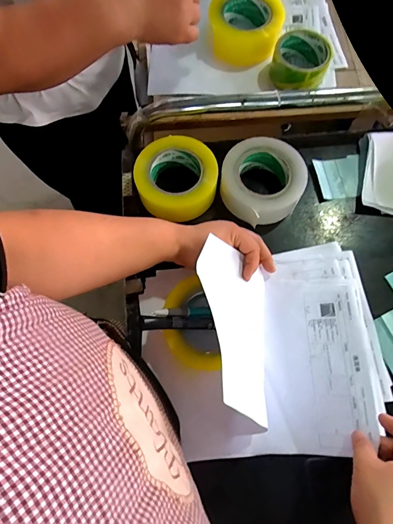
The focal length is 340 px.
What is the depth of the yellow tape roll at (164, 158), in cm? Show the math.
Endpoints: (177, 135), (177, 222)
Real size ≈ 13.3 cm
Apparent size = 222 - 135 = 87 px
Distance = focal length × real size / apparent size = 340 × 13.3 / 87 = 52.0 cm
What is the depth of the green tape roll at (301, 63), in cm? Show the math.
Endpoints: (272, 59), (332, 59)
Real size ≈ 9.9 cm
Apparent size = 332 - 272 = 60 px
Distance = focal length × real size / apparent size = 340 × 9.9 / 60 = 56.1 cm
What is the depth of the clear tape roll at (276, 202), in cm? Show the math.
Endpoints: (264, 136), (264, 226)
Real size ≈ 13.7 cm
Apparent size = 226 - 136 = 90 px
Distance = focal length × real size / apparent size = 340 × 13.7 / 90 = 51.8 cm
